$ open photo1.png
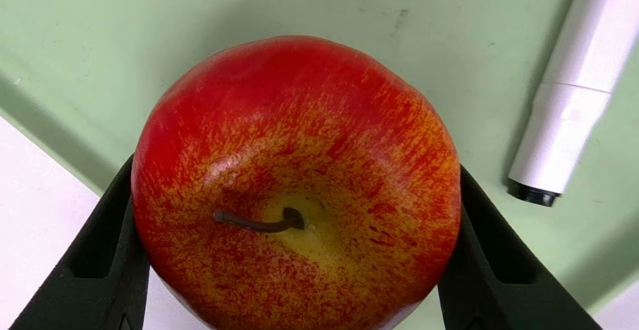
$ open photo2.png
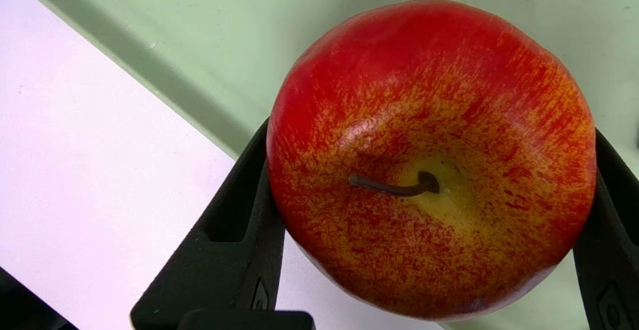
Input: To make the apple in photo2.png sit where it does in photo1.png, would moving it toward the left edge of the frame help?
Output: yes
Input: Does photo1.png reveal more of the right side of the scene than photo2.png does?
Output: yes
